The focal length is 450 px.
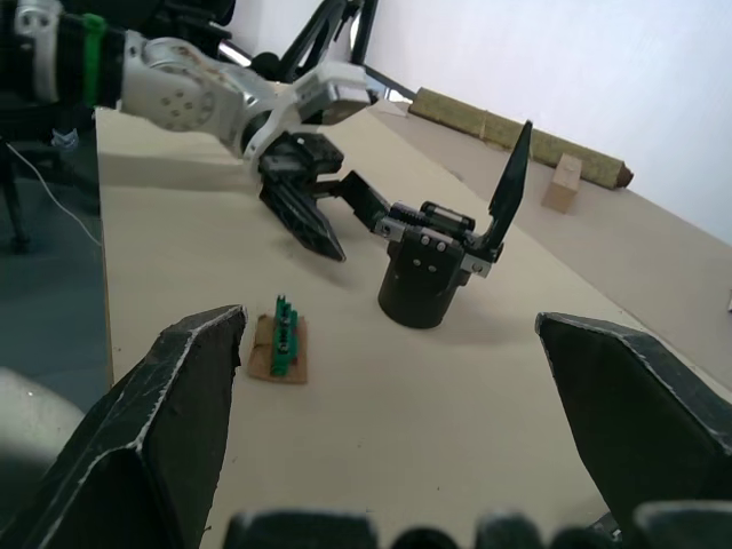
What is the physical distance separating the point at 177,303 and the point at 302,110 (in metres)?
0.15

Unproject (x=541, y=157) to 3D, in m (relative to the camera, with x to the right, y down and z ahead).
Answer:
(0.270, -0.197, 0.725)

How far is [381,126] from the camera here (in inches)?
25.88

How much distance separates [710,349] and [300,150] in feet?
1.16

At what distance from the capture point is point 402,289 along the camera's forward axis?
271 mm

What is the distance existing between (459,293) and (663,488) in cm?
26.4

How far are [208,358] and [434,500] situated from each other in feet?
0.47

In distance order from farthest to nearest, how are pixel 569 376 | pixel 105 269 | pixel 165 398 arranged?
pixel 105 269 > pixel 569 376 > pixel 165 398

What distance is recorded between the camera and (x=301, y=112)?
0.30 meters

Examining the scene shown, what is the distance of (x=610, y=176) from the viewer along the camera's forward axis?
70.9 cm

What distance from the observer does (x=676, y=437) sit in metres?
0.06

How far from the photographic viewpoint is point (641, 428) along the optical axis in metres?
0.07

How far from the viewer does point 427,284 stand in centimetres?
26.3

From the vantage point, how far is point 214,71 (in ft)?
1.08

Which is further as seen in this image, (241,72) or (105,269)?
(241,72)

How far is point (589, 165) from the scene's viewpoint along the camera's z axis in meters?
0.71

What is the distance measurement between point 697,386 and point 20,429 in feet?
1.32

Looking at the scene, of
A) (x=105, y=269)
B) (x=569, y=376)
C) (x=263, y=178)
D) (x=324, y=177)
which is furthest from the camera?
(x=324, y=177)

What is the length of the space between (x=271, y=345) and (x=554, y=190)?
17.34 inches

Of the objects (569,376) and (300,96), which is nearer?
(569,376)

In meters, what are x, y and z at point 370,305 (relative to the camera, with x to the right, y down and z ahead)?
(-0.003, 0.017, 0.289)

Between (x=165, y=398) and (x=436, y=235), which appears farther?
(x=436, y=235)

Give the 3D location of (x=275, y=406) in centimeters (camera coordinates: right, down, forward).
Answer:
(-4.5, 5.8, 20.6)
